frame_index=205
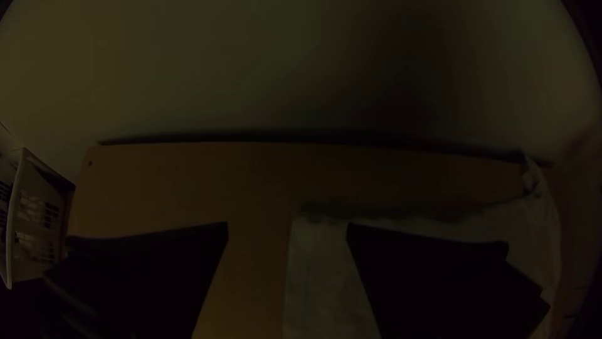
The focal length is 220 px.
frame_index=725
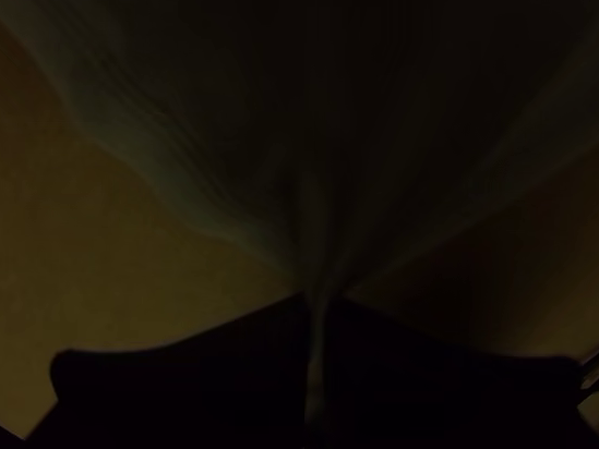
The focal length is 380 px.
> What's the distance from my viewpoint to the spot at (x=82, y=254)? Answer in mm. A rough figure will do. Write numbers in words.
One hundred three millimetres.
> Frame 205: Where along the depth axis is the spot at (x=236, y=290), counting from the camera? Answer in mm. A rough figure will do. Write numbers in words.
One hundred sixty millimetres.
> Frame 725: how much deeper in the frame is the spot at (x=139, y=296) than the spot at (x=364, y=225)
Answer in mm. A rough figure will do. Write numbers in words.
Twenty millimetres.
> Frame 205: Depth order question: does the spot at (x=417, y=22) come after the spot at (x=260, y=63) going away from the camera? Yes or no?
No.
